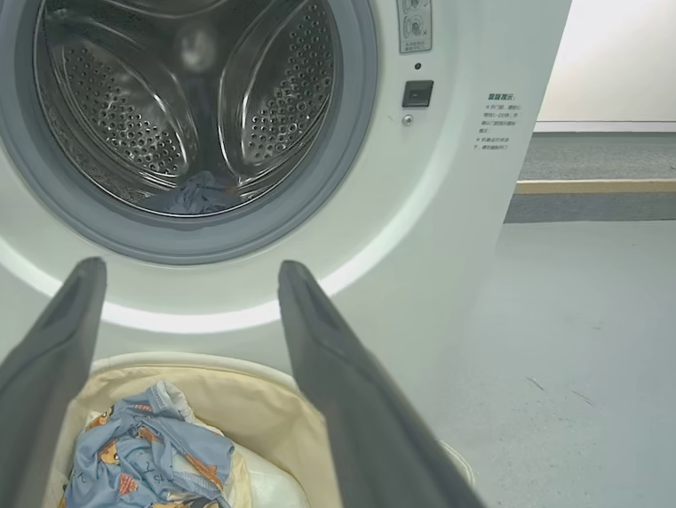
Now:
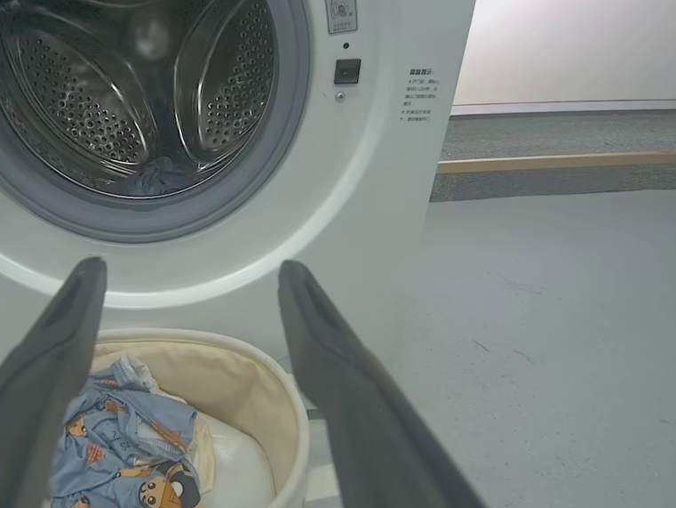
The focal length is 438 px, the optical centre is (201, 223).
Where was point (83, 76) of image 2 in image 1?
[126, 86]
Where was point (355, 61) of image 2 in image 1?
[427, 83]
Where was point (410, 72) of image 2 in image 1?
[489, 97]
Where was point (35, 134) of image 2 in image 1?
[80, 149]
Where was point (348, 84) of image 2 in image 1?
[418, 107]
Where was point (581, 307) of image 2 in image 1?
[646, 346]
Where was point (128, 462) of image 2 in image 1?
[161, 496]
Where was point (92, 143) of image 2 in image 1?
[132, 154]
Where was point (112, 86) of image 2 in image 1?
[155, 97]
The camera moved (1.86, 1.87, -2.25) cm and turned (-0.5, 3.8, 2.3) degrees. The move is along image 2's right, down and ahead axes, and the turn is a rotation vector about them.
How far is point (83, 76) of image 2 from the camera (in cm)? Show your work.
In image 1: (126, 86)
Lens distortion: small
Without the rotation = (126, 86) rotated by (0.5, -3.8, -2.3) degrees = (90, 84)
Disparity in y = 84 - 76 = 8 px, too small to triangulate
Depth by eye ≈ 43.5 cm
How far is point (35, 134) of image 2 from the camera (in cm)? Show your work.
In image 1: (80, 149)
Lens distortion: small
Without the rotation = (80, 149) rotated by (0.5, -3.8, -2.3) degrees = (45, 149)
Disparity in y = 149 - 134 = 15 px
Pixels from centre = 149 - 223 = -74 px
Depth = (focal length * move down - pixels from centre * move ahead) / disparity = (438 * 1.87 - (-74) * (-2.25)) / 15 = (819.06 - 166.5) / 15 = 652.56 / 15 = 43.5 cm
